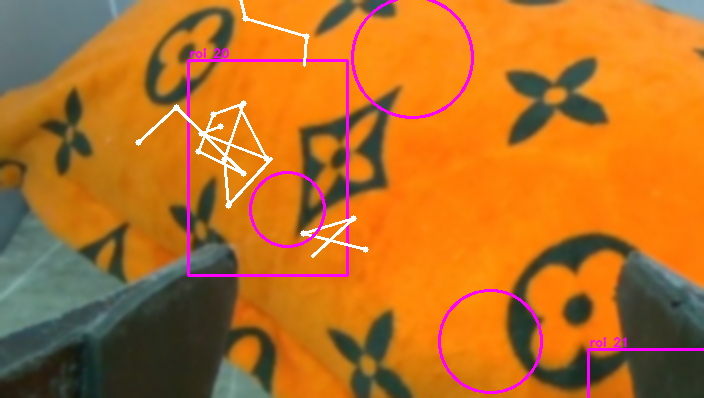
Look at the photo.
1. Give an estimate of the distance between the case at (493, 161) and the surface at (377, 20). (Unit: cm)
Approx. 11.3 cm.
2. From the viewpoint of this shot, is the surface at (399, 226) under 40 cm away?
Yep.
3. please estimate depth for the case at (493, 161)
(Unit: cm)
Approx. 29.7 cm.
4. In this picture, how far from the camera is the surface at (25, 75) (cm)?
Approx. 58.7 cm.
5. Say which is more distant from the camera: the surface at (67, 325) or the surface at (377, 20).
The surface at (377, 20).
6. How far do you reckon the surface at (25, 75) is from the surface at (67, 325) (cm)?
Approx. 54.6 cm.
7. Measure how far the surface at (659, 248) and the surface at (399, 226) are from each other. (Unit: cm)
Approx. 11.4 cm.
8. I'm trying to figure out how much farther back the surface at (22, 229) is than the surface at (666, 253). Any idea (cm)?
Approx. 30.0 cm.
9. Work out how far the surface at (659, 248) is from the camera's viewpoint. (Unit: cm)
Approx. 25.2 cm.
